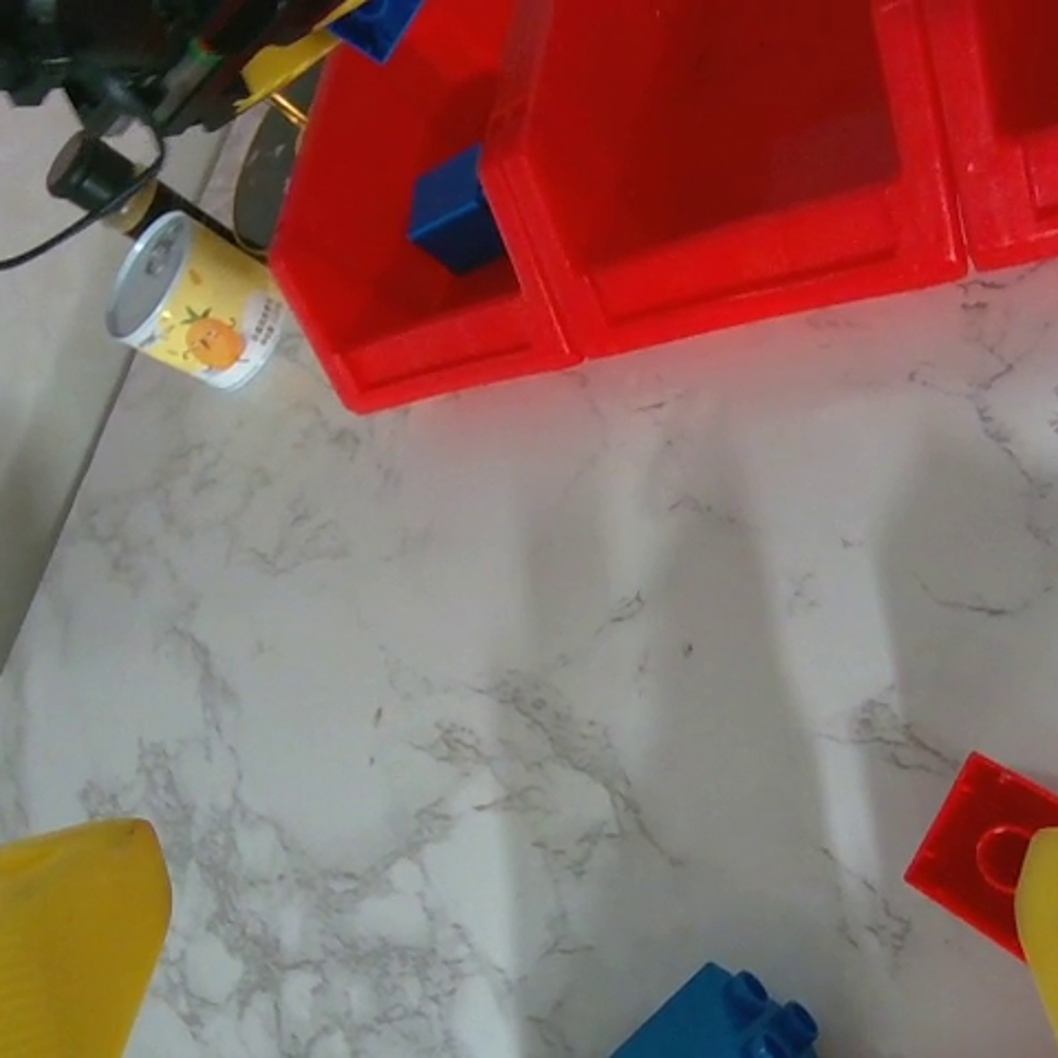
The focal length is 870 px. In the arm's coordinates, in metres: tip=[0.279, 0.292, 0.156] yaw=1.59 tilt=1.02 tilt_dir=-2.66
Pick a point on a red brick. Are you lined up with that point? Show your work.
Red brick: at (979, 847)
Spot straight below the gripper: (933, 906)
Gap right in the picture ≈ 0.011 m
Gap up in the picture ≈ 0.011 m
Picture right, in the arm's axes = (cos(yaw), sin(yaw)) = (cos(1.59), sin(1.59)) = (-0.019, 1.000)
Picture up, in the arm's axes = (-sin(yaw), cos(yaw)) = (-1.000, -0.019)
Move = gap right × picture right + gap up × picture up = 0.011 × (-0.019, 1.000) + 0.011 × (-1.000, -0.019) = (-0.011, 0.011) m
Target = tip + move = (0.279, 0.292) + (-0.011, 0.011) = (0.268, 0.303) m
Distance to move = √((-0.011)² + 0.011²) = 0.016 m
Lined up (within 0.02 m)? 0.016 < 0.02, so yes
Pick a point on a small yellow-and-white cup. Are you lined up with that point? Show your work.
Small yellow-and-white cup: at (195, 309)
Spot straight below the gripper: (933, 906)
Gap right in the picture ≈ -0.309 m
Gap up in the picture ≈ 0.283 m
Picture right, in the arm's axes = (cos(yaw), sin(yaw)) = (cos(1.59), sin(1.59)) = (-0.019, 1.000)
Picture up, in the arm's axes = (-sin(yaw), cos(yaw)) = (-1.000, -0.019)
Move = gap right × picture right + gap up × picture up = -0.309 × (-0.019, 1.000) + 0.283 × (-1.000, -0.019) = (-0.277, -0.314) m
Target = tip + move = (0.279, 0.292) + (-0.277, -0.314) = (0.002, -0.022) m
Distance to move = √((-0.277)² + (-0.314)²) = 0.419 m
Lined up (within 0.02 m)? 0.419 ≥ 0.02, so no
